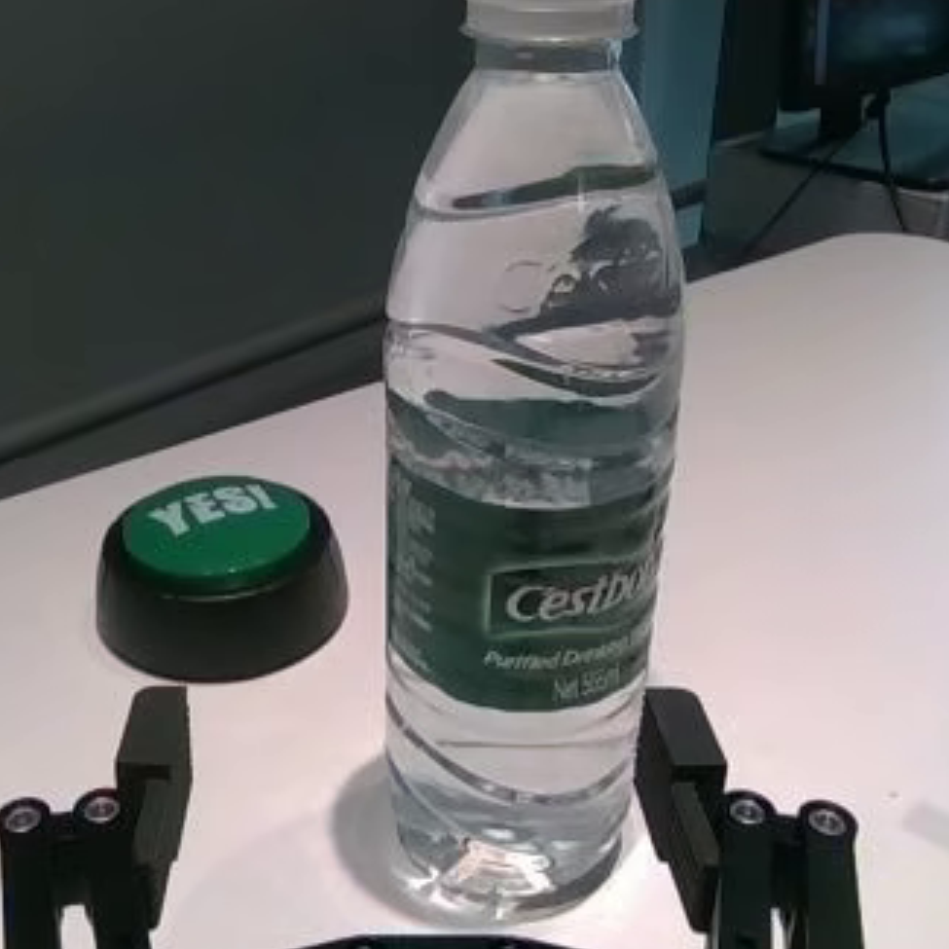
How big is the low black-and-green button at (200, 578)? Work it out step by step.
Physical size ≈ 7.8 cm
Edges: (100, 578), (343, 578)
Size in the image = 343 − 100 = 243 px
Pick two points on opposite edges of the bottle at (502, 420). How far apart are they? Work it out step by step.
Physical size ≈ 5.8 cm
Edges: (389, 420), (675, 420)
Size in the image = 675 − 389 = 286 px
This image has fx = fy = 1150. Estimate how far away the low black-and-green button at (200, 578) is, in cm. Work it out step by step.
Distance = focal length × physical size / size in the image = 1150 × 7.8 / 243 = 36.9 cm
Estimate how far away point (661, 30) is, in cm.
136.1
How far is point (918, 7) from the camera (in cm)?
107.7
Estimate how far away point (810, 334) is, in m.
0.610
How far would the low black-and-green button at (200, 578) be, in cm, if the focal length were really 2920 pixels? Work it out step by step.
Distance = focal length × physical size / size in the image = 2920 × 7.8 / 243 = 93.7 cm
